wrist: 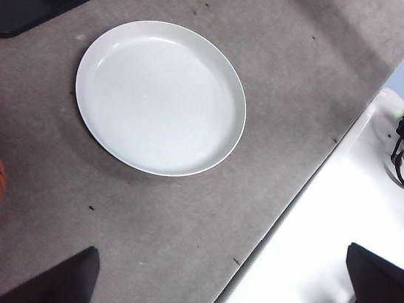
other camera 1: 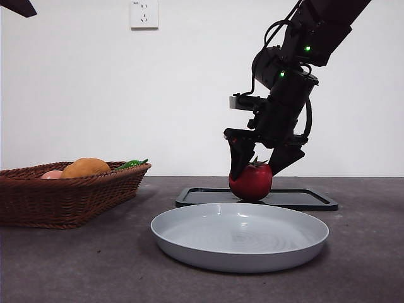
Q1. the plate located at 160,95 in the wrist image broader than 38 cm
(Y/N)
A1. N

